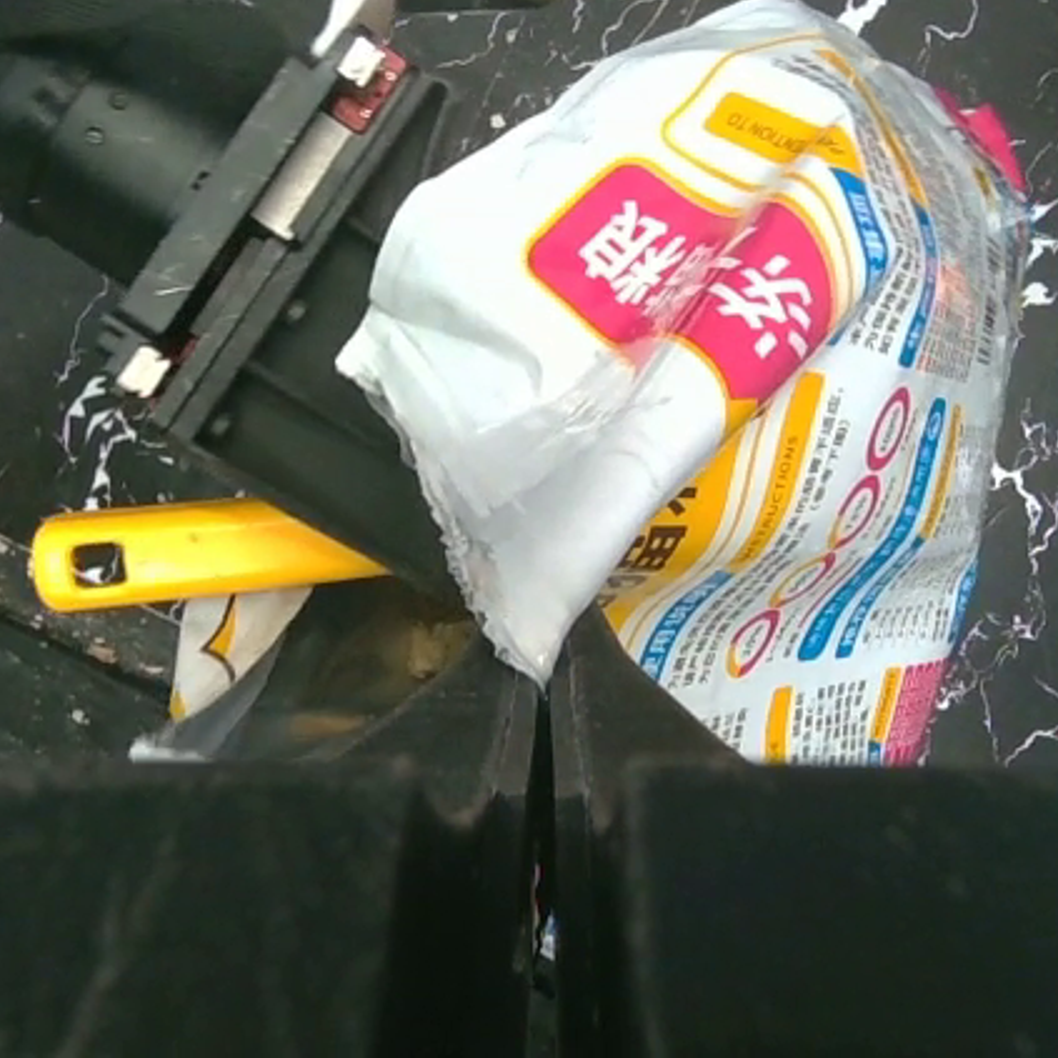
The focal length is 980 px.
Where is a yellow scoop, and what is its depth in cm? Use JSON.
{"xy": [223, 546], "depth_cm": 23.1}
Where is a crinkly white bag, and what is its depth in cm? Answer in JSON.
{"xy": [641, 268], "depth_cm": 13.9}
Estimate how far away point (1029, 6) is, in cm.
40.5
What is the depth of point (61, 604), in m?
0.23
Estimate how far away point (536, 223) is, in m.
0.14
